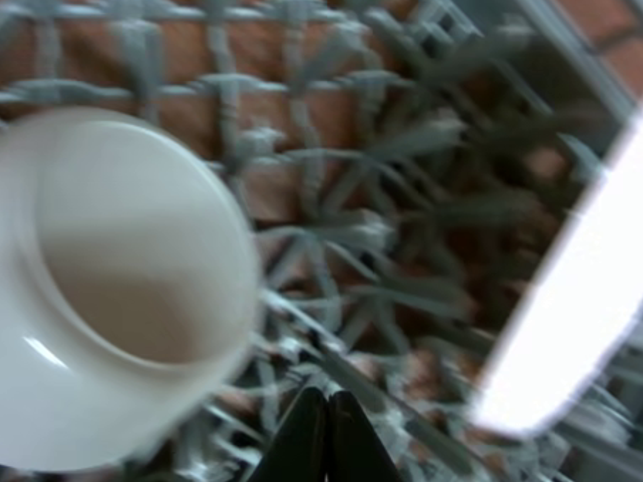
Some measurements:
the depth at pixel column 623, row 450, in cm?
29.0 cm.
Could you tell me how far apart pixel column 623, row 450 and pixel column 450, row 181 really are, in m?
0.207 m.
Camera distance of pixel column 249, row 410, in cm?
24.3 cm.
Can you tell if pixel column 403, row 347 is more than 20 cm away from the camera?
Yes.
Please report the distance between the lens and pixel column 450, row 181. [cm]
27.7 cm.
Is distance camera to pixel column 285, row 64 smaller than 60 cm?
Yes.
